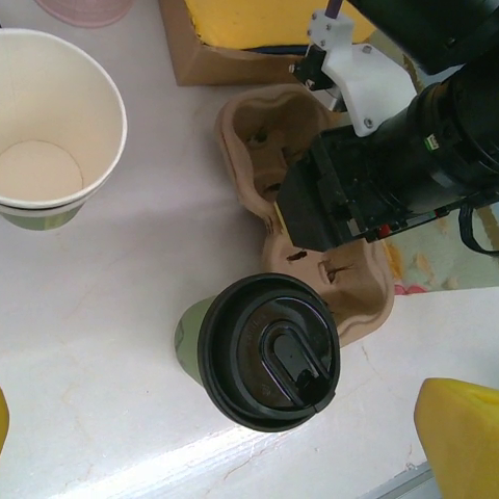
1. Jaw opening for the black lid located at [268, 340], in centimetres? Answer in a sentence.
A gripper closing on the black lid located at [268, 340] needs an opening of about 8.1 centimetres.
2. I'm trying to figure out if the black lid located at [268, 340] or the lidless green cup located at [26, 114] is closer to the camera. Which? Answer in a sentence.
In the depth comparison of the black lid located at [268, 340] and the lidless green cup located at [26, 114], the closer one is the black lid.
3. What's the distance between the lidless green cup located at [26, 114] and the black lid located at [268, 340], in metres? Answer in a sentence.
The distance separating the lidless green cup located at [26, 114] and the black lid located at [268, 340] is roughly 0.201 metres.
